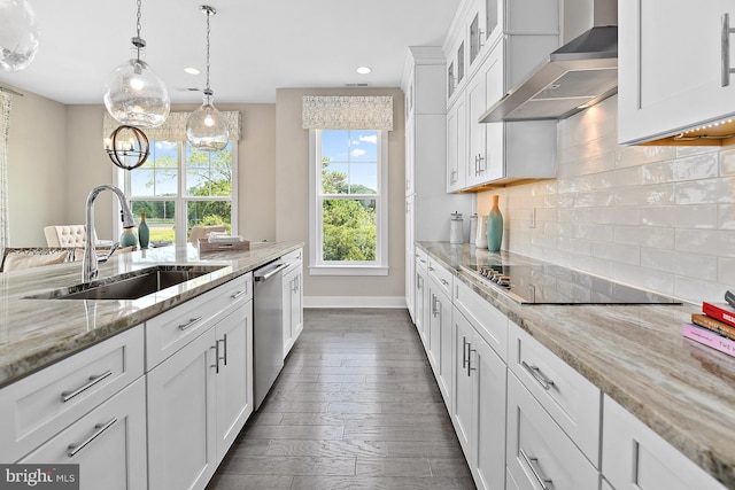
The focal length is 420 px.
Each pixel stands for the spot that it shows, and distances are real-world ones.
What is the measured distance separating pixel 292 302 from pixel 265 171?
3250 millimetres

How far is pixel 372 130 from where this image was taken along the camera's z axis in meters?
5.59

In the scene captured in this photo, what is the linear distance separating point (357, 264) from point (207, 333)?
4.04 meters

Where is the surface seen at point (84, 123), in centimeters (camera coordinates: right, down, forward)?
(-423, -182, 630)

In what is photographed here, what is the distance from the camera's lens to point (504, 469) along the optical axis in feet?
4.27

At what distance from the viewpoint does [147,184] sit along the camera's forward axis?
636cm

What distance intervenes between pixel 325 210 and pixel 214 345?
405 centimetres

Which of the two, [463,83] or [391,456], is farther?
[463,83]

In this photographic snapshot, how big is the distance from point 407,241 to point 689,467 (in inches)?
183

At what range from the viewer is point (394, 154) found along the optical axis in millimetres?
5551

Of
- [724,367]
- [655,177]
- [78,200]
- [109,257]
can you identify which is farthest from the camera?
[78,200]

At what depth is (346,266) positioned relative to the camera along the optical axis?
221 inches

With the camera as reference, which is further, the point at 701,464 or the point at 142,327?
the point at 142,327

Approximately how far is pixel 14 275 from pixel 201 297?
2.80 feet

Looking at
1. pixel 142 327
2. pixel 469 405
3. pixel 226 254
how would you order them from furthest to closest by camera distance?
pixel 226 254
pixel 469 405
pixel 142 327

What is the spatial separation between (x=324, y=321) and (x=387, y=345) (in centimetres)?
114

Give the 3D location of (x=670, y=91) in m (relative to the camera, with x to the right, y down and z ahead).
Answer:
(0.67, -0.34, 0.93)

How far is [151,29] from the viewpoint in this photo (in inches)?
154

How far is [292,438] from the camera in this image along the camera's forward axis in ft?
7.29

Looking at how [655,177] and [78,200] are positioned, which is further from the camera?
[78,200]

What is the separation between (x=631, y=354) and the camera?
819 mm

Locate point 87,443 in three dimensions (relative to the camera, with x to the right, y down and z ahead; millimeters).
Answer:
(-623, 442, 939)

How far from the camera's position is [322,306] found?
18.2 ft
